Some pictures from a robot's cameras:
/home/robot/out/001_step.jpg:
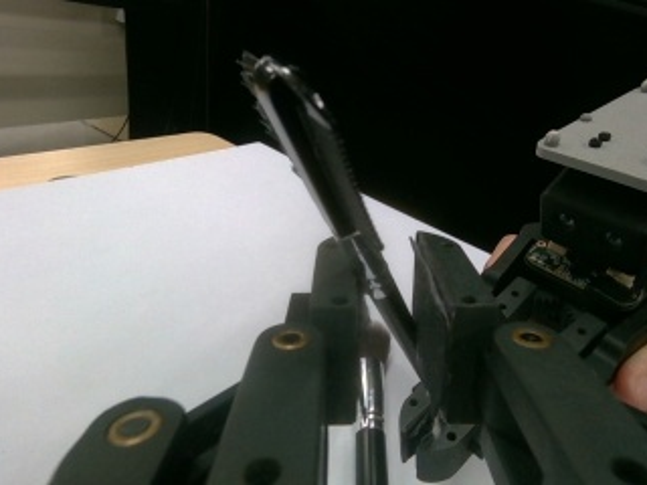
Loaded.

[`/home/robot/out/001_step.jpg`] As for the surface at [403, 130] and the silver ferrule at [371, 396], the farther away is the surface at [403, 130].
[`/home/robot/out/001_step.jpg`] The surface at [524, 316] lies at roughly 7.4 inches from the camera.
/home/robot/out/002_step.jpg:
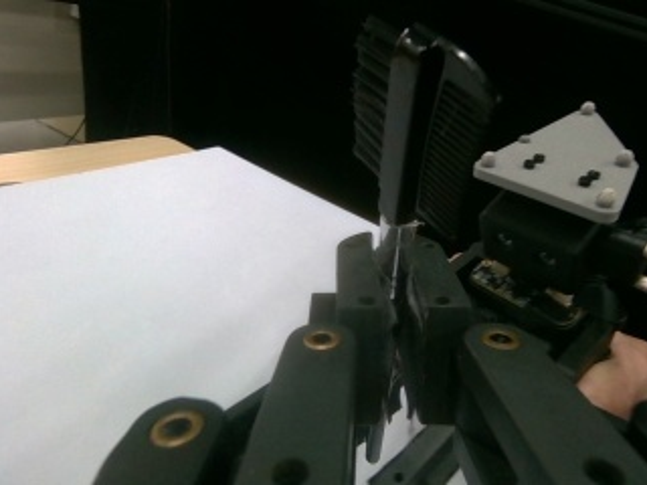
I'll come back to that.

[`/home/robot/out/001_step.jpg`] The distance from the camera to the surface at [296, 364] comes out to 2.5 inches.
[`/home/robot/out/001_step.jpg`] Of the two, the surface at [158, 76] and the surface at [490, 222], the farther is the surface at [158, 76].
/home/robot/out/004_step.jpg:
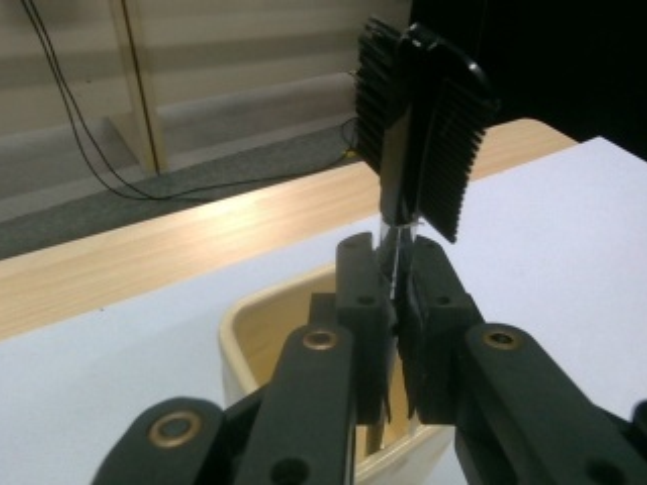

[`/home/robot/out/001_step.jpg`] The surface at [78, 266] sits 12.4 inches from the camera.
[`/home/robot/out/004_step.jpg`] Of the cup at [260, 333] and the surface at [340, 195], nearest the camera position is the cup at [260, 333].
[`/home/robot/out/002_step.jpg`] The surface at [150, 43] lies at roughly 49.1 inches from the camera.
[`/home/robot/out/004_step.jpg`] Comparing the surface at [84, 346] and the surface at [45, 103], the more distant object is the surface at [45, 103].
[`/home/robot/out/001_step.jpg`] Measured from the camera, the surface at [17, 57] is 52.3 inches away.
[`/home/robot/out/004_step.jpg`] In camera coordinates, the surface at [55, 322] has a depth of 11.2 inches.
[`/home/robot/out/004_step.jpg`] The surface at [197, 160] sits 63.2 inches from the camera.
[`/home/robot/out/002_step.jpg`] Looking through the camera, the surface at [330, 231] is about 19.0 inches away.
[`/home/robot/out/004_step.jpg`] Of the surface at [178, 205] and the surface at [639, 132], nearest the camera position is the surface at [639, 132].
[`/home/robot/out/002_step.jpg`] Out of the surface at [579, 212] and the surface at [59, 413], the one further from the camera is the surface at [59, 413].
